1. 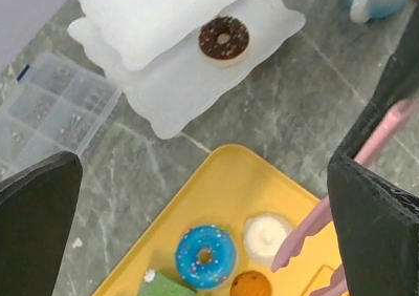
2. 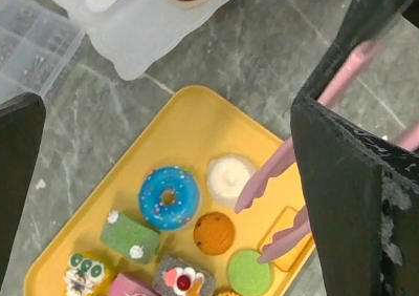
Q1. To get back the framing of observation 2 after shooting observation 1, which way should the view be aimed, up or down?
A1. Down

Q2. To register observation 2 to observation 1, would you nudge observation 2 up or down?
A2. Down

